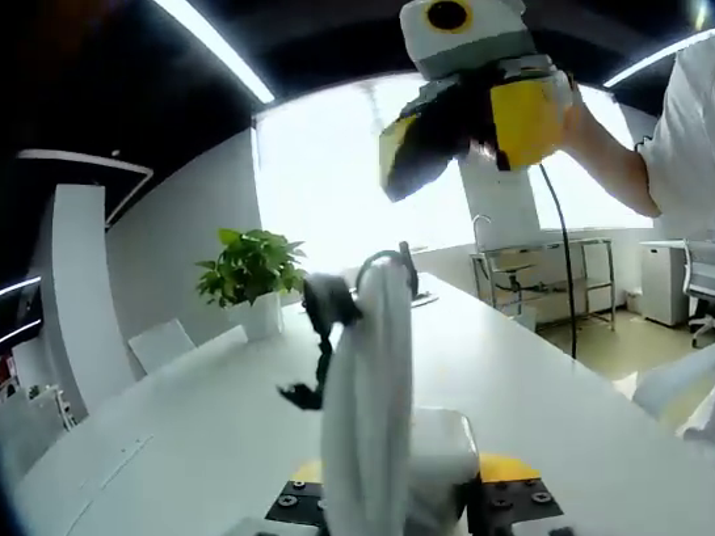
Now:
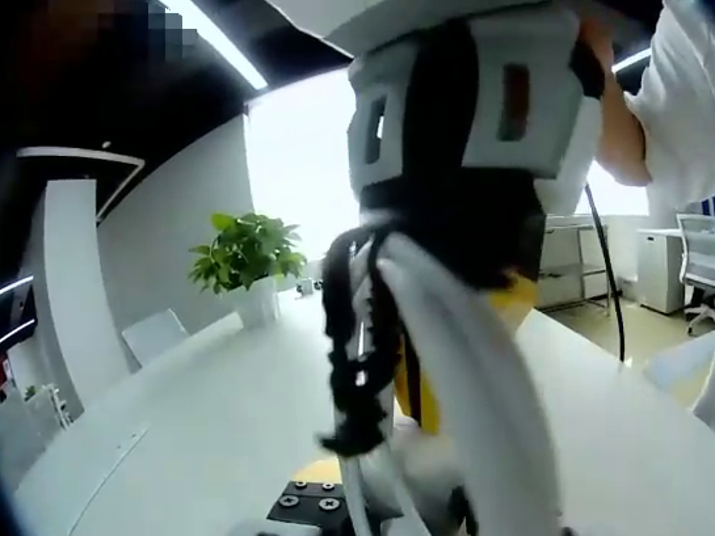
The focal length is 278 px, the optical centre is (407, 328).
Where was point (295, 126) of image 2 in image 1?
[302, 141]
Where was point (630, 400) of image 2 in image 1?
[609, 417]
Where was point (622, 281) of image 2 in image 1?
[626, 294]
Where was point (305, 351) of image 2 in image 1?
[306, 364]
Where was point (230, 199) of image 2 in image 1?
[237, 213]
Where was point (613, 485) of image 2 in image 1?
[580, 501]
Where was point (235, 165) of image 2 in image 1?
[243, 179]
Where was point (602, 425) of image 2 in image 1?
[577, 442]
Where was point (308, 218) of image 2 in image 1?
[317, 231]
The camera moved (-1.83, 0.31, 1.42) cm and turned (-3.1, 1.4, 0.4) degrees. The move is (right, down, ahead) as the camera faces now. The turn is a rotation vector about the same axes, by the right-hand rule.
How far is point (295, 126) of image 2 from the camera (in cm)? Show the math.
Same point in image 1: (302, 141)
Lens distortion: too large to triangulate
Depth ≈ 179.1 cm
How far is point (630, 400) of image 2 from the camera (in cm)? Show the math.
Same point in image 1: (609, 417)
Lens distortion: too large to triangulate
Depth ≈ 15.0 cm
